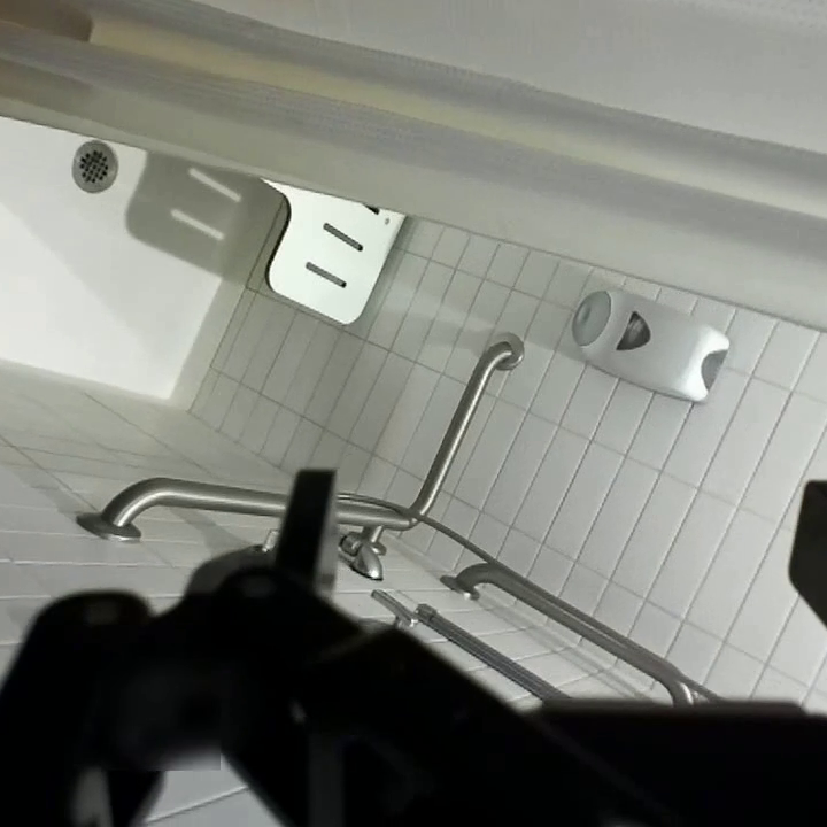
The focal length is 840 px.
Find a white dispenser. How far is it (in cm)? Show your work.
Position in the image: (655, 346)
Opposite edges: (572, 315), (719, 371)
Size in pixels = sqrt((719 - 572)^2 + (371 - 315)^2) = 157 px
True size ≈ 27.4 cm
Depth = focal length * true size / size in pixels = 840 * 27.4 / 157 = 146.6 cm
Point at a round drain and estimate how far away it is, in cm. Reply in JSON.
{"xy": [94, 167], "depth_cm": 172.7}
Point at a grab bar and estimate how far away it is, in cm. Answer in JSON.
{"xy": [574, 618], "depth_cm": 136.7}
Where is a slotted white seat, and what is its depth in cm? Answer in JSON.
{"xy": [334, 253], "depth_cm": 170.9}
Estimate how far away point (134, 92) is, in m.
0.999
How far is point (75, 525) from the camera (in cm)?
99.6
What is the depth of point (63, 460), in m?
1.235
